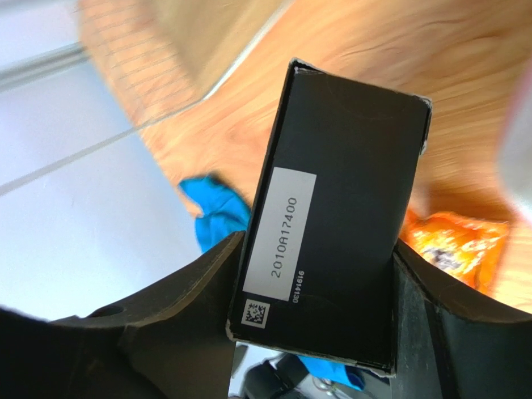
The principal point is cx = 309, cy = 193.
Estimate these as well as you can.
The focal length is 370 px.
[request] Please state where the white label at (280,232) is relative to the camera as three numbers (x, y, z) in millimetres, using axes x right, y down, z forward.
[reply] (-9, 12, 115)
